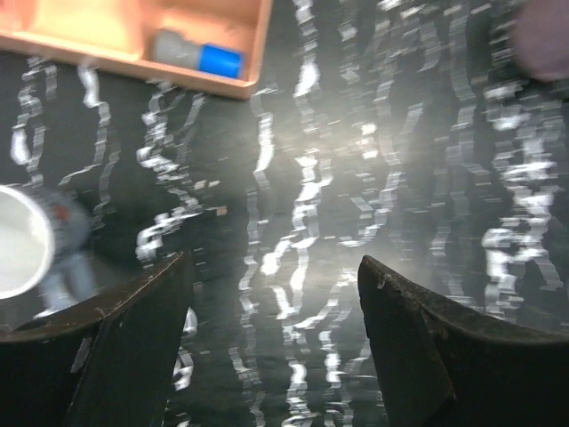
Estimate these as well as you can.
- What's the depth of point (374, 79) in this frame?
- 302 mm
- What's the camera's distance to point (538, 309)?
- 343 mm
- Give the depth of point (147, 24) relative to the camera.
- 248 mm
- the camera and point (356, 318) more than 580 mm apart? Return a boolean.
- False
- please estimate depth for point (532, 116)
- 320 mm
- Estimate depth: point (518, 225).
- 331 mm
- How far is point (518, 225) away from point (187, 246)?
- 311 mm
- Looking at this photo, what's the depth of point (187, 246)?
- 301 mm
